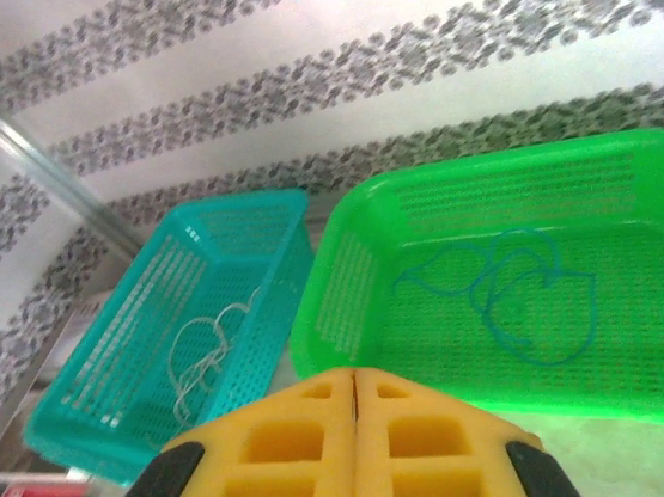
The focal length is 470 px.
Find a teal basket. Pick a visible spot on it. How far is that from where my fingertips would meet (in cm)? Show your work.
Where the fingertips would meet: pixel (351, 392), depth: about 9.3 cm
Teal basket: pixel (224, 251), depth: about 72.4 cm
Forward = object depth - fingertip depth = 72.4 - 9.3 = 63.1 cm
Right of the fingertips: about -19.1 cm
Down from the fingertips: about 2.0 cm
Straight-line distance = sqrt(forward^2 + right^2 + down^2) = sqrt(63.1^2 + (-19.1)^2 + 2.0^2) = 66.0 cm
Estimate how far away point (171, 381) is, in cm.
60.9
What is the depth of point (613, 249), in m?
0.466
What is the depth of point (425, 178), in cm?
52.6
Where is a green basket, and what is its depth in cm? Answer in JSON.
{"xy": [631, 204], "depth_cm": 46.6}
